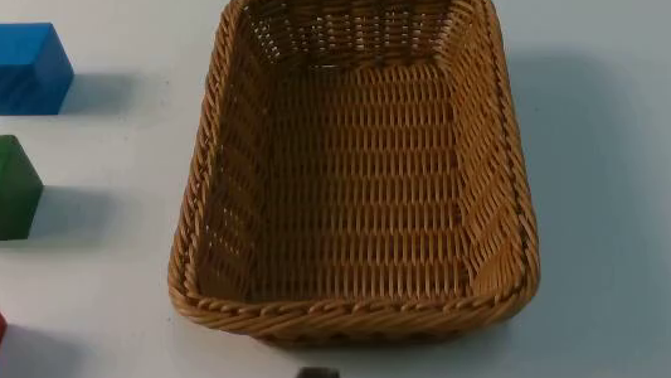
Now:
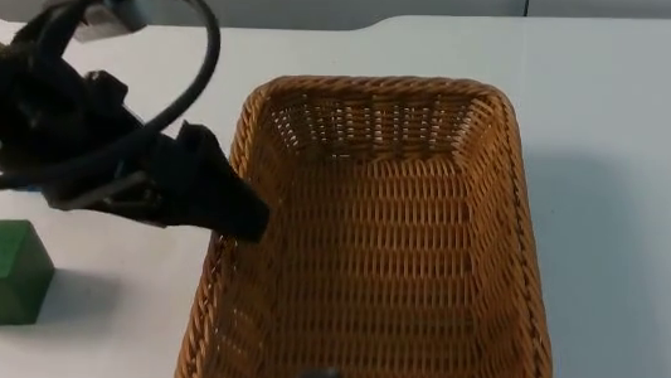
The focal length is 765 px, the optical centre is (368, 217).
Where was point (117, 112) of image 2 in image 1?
moved
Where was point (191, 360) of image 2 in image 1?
[184, 253]
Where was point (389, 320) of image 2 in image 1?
[378, 217]
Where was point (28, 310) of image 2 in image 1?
[19, 225]
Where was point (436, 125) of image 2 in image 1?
[417, 29]
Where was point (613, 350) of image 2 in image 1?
[600, 232]
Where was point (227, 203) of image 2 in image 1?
moved
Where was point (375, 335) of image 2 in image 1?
[365, 231]
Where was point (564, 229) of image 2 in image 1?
[549, 124]
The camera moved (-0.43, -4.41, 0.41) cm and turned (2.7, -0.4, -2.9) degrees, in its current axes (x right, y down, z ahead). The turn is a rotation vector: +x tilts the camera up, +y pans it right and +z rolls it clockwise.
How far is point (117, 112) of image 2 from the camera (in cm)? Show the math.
Same point in image 1: it moved, so can't triangulate
Depth ≈ 38.8 cm
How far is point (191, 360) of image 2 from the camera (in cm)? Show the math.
Same point in image 1: (184, 253)
Lens distortion: small
Without the rotation = (184, 253) rotated by (-2.7, 0.4, 2.9) degrees = (187, 280)
Disparity in y = 280 − 360 = -80 px
Pixels from centre = 280 − 217 = 63 px
Depth = (focal length × move down − pixels from centre × move ahead) / disparity = (765 × (-4.41) − 63 × 0.41) / (-80) = (-3373.65 − 25.83) / (-80) = -3399.48 / (-80) = 42.5 cm
